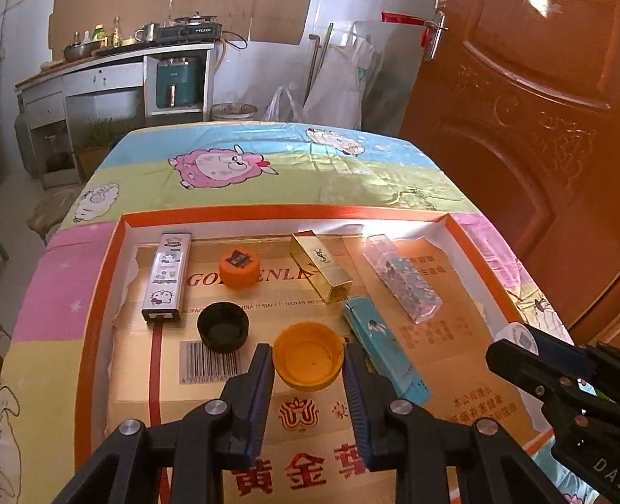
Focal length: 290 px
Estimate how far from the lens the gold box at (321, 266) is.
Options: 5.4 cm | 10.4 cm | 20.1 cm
20.1 cm
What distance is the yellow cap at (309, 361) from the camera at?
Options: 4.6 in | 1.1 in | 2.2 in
4.6 in
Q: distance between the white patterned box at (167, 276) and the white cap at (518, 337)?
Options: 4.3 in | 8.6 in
8.6 in
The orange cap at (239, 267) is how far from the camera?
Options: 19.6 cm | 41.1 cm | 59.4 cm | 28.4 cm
19.6 cm
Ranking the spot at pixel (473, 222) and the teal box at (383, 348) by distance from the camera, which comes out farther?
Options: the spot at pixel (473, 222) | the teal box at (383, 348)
the spot at pixel (473, 222)
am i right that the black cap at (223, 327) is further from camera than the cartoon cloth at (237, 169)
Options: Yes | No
No
